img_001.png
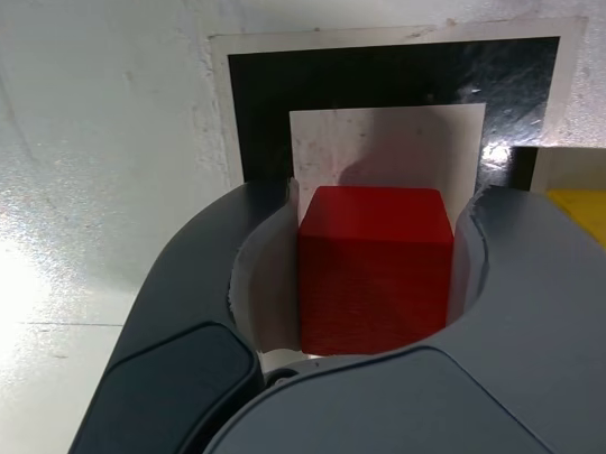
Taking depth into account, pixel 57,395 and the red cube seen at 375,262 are 0.200 metres apart.
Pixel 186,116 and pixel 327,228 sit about 0.066 metres from each other.
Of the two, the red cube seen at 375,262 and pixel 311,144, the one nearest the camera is the red cube seen at 375,262.
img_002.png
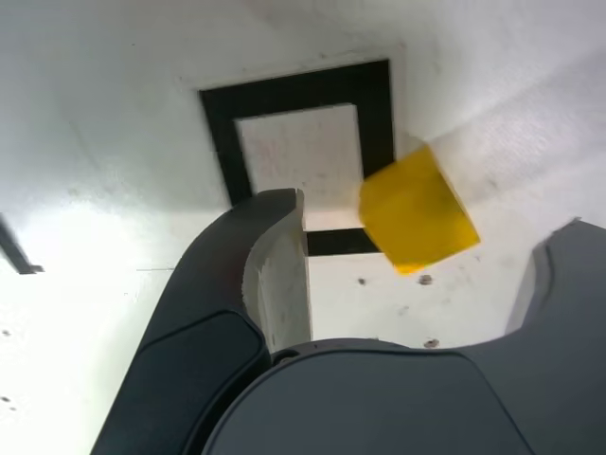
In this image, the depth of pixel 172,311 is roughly 0.076 metres.
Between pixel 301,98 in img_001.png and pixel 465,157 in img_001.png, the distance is 0.057 metres.
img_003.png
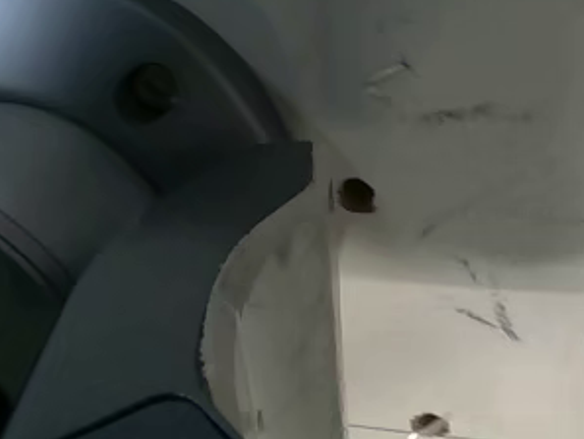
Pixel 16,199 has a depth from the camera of 0.142 metres.
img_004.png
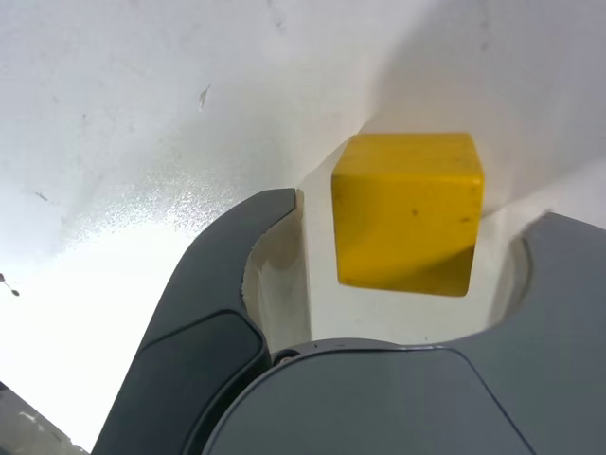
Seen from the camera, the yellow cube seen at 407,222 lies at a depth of 0.098 metres.
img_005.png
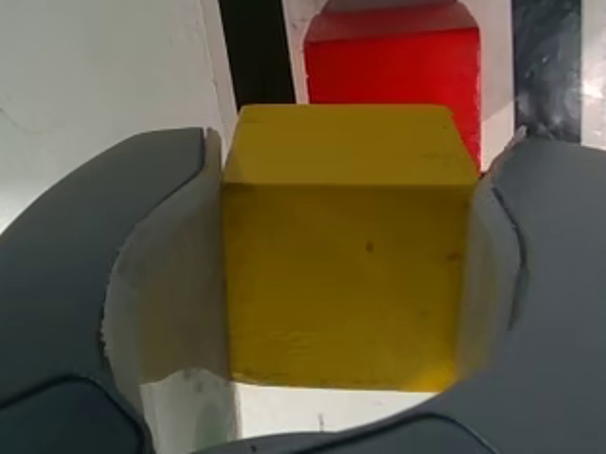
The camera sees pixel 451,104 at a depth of 0.179 metres.
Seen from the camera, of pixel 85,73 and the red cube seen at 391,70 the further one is pixel 85,73.
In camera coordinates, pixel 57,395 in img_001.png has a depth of 0.223 metres.
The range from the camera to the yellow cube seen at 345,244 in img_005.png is 0.111 metres.
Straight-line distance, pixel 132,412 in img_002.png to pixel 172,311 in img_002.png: 0.021 metres.
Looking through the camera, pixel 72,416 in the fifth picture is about 0.070 metres away.
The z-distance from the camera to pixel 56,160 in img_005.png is 0.238 metres.
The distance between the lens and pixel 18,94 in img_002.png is 0.205 metres.
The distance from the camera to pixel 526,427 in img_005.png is 0.064 metres.
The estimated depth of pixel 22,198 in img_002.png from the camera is 0.243 metres.
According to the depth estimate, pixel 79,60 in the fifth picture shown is 0.223 metres from the camera.
